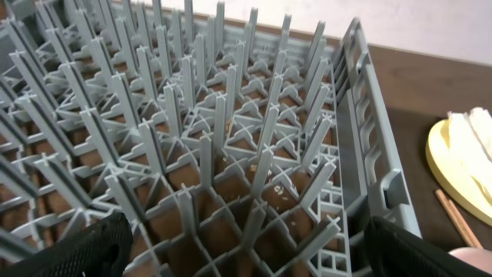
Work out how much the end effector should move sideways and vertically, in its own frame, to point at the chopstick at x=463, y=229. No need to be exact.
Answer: right 24 cm; down 14 cm
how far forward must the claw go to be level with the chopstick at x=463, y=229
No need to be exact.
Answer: 13 cm
